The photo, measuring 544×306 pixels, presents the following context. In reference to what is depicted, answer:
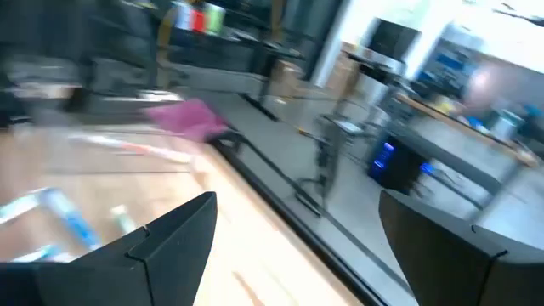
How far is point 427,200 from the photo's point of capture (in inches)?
108.92

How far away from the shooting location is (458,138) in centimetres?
284.6

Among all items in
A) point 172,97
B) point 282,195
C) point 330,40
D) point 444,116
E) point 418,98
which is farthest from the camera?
point 330,40

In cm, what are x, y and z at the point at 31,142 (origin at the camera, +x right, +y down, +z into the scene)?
(-39.6, -1.7, 43.7)

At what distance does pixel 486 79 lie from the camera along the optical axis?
10.803ft

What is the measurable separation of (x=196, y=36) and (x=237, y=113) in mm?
1057

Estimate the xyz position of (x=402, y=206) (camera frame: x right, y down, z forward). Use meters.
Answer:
(0.041, 0.017, 0.090)

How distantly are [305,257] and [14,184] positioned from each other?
42.0cm

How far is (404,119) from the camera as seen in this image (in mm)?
3328

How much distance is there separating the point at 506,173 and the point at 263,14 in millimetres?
3368

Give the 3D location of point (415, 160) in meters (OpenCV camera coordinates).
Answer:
(1.327, 0.070, 2.647)

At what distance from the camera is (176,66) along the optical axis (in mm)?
3574

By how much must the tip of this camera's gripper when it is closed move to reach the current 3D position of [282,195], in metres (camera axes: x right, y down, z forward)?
(0.027, 0.298, 1.969)

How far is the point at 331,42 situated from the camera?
5429 mm

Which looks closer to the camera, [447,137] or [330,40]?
[447,137]

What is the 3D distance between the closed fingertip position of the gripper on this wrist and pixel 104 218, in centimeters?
36.1

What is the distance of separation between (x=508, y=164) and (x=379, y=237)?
1506mm

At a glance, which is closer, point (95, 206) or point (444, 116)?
point (95, 206)

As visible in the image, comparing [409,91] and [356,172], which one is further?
[409,91]

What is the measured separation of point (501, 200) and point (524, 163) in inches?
14.85

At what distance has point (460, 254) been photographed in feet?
0.218

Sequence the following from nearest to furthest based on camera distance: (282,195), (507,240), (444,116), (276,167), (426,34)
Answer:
(507,240), (282,195), (276,167), (444,116), (426,34)

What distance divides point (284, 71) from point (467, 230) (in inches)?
183.70

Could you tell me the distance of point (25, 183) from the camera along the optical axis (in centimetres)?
37.0

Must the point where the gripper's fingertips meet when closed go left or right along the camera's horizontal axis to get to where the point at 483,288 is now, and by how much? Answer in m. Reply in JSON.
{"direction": "right", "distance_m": 0.035}

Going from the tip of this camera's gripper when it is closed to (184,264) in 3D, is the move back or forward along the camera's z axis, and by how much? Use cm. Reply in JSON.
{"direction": "back", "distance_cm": 3.3}

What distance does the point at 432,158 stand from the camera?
259.6cm
